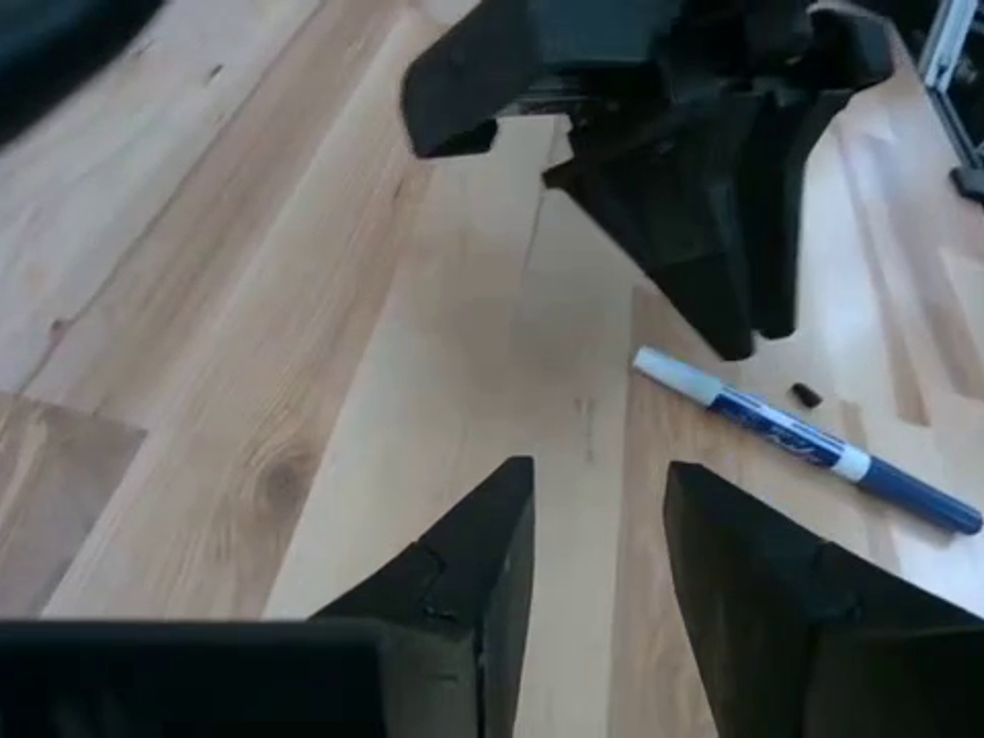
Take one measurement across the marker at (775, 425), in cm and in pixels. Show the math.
Physical span ≈ 13.8 cm
Opposite edges: (636, 356), (980, 528)
Span in the image = √((980 - 636)² + (528 - 356)²) = 385 px
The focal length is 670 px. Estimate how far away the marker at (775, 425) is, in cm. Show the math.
Depth = focal length × physical span / span in the image = 670 × 13.8 / 385 = 24.0 cm
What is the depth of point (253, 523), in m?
0.166
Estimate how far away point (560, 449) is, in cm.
20.8
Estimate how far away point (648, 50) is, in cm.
14.3
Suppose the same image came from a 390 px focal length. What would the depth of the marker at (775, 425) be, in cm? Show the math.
Depth = focal length × physical span / span in the image = 390 × 13.8 / 385 = 14.0 cm
